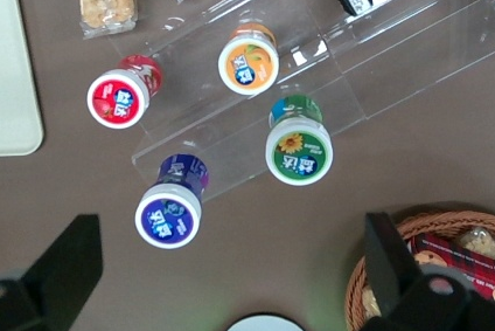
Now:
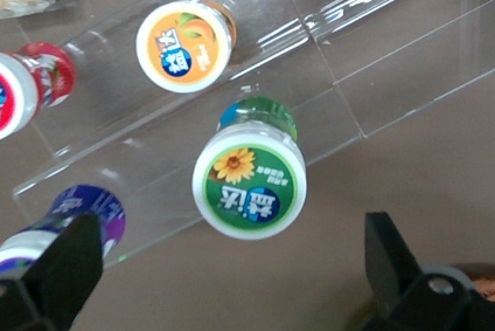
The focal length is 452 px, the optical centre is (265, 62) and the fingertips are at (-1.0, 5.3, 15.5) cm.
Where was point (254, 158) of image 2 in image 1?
[302, 139]
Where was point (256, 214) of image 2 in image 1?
[303, 171]
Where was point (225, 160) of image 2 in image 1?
[285, 141]
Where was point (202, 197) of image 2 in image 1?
[271, 161]
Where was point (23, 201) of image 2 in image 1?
[139, 165]
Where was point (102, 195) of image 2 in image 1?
[194, 160]
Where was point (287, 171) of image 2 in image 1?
[322, 146]
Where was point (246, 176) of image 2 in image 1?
[298, 149]
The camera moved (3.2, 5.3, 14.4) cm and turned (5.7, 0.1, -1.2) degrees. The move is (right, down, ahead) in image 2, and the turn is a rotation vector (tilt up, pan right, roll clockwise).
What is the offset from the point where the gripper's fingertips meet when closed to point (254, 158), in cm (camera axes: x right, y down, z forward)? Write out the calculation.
Match in image 1: (302, 139)
Lens distortion: small
Corrected for the turn = (302, 139) rotated by (-5.7, -0.1, 1.2) degrees = (300, 187)
Shift in x = 300 − 254 = 46 px
Pixels from centre = 300 − 265 = 35 px
Depth = (focal length × move right − pixels from centre × move ahead) ÷ shift = (452 × 3.2 − 35 × 14.4) ÷ 46 = (1446.4 − 504) ÷ 46 = 942.4 ÷ 46 = 20.5 cm
Right of the camera = (x − centre x) × depth ÷ focal length = (254 − 265) × 20.5 ÷ 452 = -0.5 cm
Down from the camera = (y − centre y) × depth ÷ focal length = (158 − 62) × 20.5 ÷ 452 = 4.4 cm
From the fingertips = (right, down, depth) − fingertips = (-0.5, 4.4, 20.5) − (-1.0, 5.3, 15.5) = (0.5, -0.9, 5.0) cm
Would the fingertips close on that exact spot? no
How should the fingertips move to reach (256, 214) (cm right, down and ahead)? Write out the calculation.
Match in image 1: (303, 171)
Lens distortion: small
Corrected for the turn = (303, 171) rotated by (-5.7, -0.1, 1.2) degrees = (300, 221)
Shift in x = 300 − 256 = 44 px
Pixels from centre = 300 − 265 = 35 px
Depth = (focal length × move right − pixels from centre × move ahead) ÷ shift = (452 × 3.2 − 35 × 14.4) ÷ 44 = (1446.4 − 504) ÷ 44 = 942.4 ÷ 44 = 21.4 cm
Right of the camera = (x − centre x) × depth ÷ focal length = (256 − 265) × 21.4 ÷ 452 = -0.4 cm
Down from the camera = (y − centre y) × depth ÷ focal length = (214 − 62) × 21.4 ÷ 452 = 7.2 cm
From the fingertips = (right, down, depth) − fingertips = (-0.4, 7.2, 21.4) − (-1.0, 5.3, 15.5) = (0.6, 1.9, 5.9) cm
Would the fingertips close on that exact spot? no
